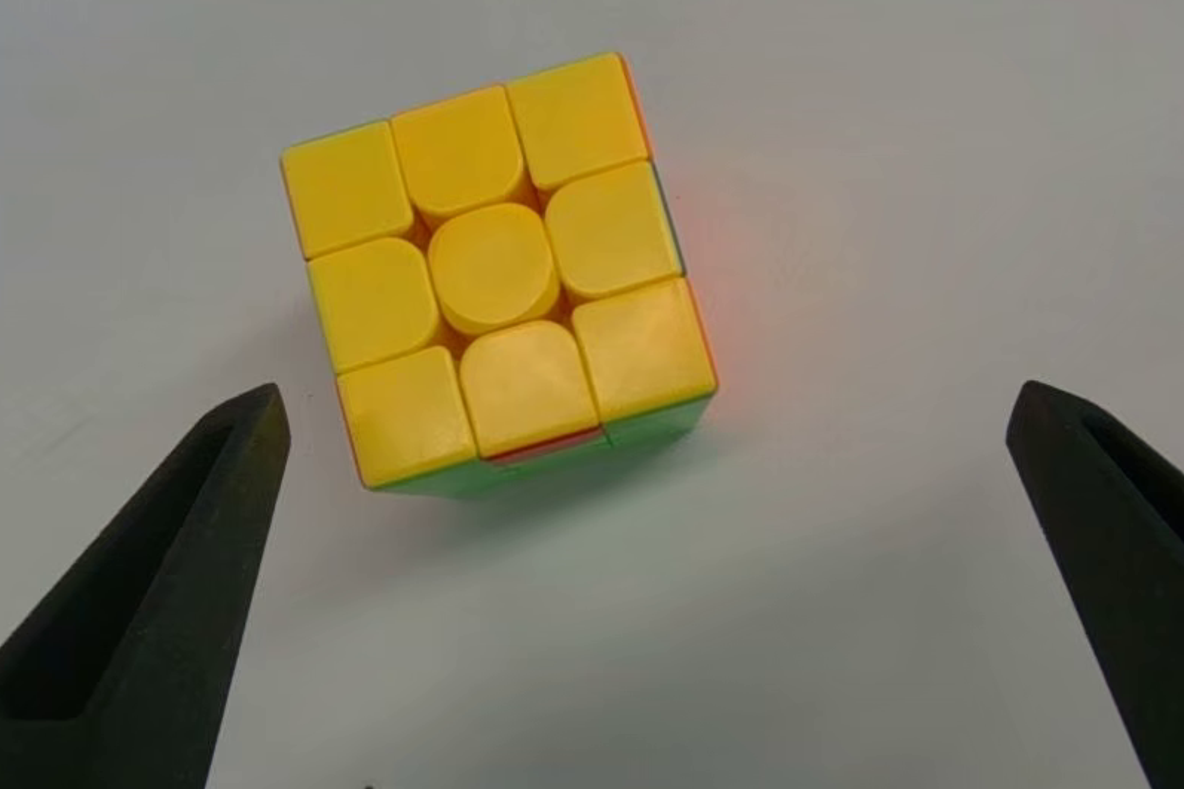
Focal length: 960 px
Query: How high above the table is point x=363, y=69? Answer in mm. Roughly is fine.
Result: 0
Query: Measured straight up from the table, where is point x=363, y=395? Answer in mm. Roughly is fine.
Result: 58
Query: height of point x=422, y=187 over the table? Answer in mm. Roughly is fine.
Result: 58
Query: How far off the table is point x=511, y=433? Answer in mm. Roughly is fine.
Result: 58
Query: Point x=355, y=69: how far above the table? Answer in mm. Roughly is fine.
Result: 0
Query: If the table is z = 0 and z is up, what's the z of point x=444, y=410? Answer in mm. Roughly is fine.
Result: 58
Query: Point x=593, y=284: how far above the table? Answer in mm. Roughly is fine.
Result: 58
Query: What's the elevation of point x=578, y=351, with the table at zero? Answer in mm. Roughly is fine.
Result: 57
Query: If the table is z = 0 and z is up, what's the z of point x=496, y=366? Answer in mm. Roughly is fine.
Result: 58
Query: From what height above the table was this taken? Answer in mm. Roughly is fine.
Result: 199
